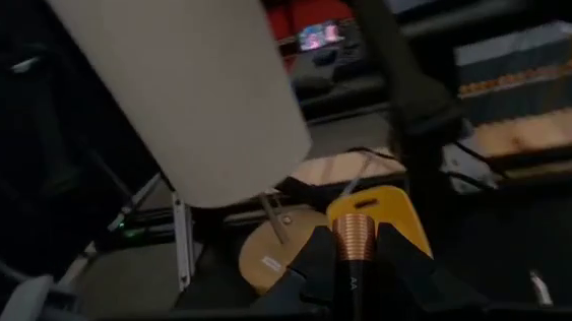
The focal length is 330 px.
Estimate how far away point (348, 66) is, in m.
0.793
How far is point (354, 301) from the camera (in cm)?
8.3
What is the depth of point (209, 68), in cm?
25.9
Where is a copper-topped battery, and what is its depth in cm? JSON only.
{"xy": [354, 230], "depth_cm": 9.8}
